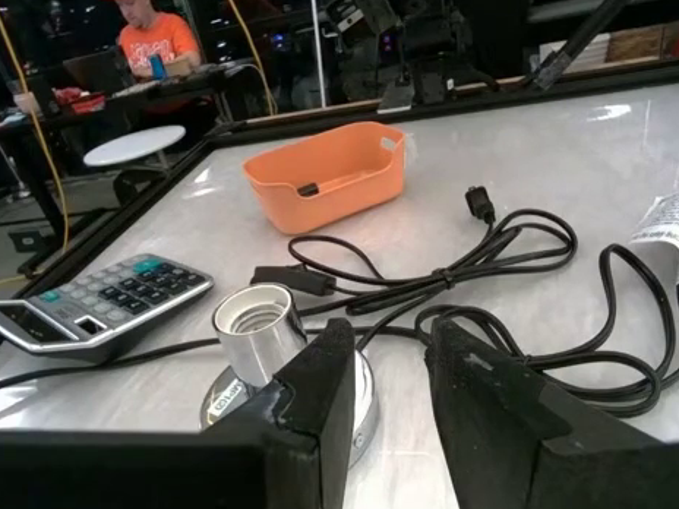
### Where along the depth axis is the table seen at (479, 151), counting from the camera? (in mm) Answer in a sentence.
From the lens, the table seen at (479, 151) is about 550 millimetres away.

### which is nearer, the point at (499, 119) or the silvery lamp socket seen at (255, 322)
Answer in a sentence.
Between the point at (499, 119) and the silvery lamp socket seen at (255, 322), the lens is nearest to the silvery lamp socket seen at (255, 322).

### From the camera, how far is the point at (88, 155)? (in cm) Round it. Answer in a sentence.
The range from the camera to the point at (88, 155) is 181 centimetres.

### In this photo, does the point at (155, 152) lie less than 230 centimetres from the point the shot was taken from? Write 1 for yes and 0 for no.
1

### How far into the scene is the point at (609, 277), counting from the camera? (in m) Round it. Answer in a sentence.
The range from the camera to the point at (609, 277) is 0.31 metres.

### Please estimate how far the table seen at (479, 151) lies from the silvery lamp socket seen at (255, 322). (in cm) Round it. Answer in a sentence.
As the crow flies, the table seen at (479, 151) to the silvery lamp socket seen at (255, 322) is 40 centimetres.

